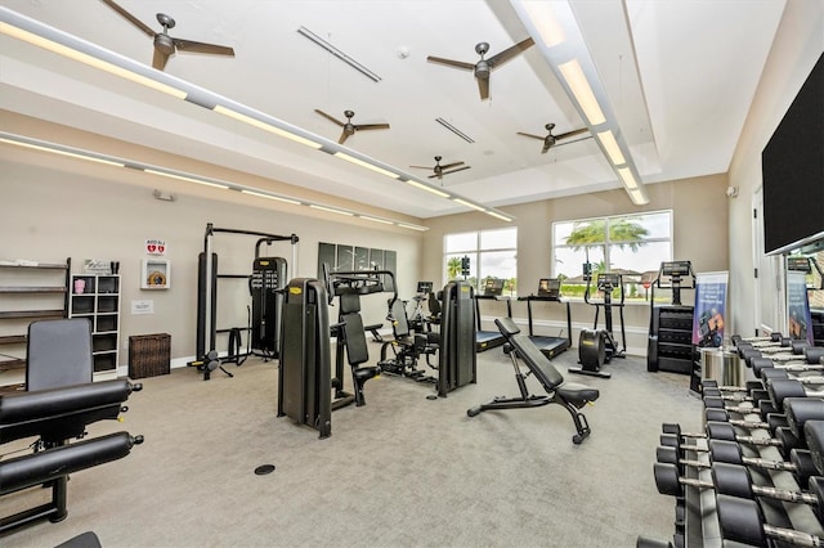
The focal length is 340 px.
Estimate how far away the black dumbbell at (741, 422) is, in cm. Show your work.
Edge pixels: (704, 417), (787, 423)
True size ≈ 28.6 cm
Size in pixels = sqrt((787 - 704)^2 + (423 - 417)^2) = 83 px
Distance = focal length * true size / size in pixels = 340 * 28.6 / 83 = 117.2 cm
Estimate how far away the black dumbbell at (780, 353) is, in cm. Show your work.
Edge pixels: (737, 352), (823, 354)
True size ≈ 40.5 cm
Size in pixels = sqrt((823 - 737)^2 + (354 - 352)^2) = 86 px
Distance = focal length * true size / size in pixels = 340 * 40.5 / 86 = 160.1 cm
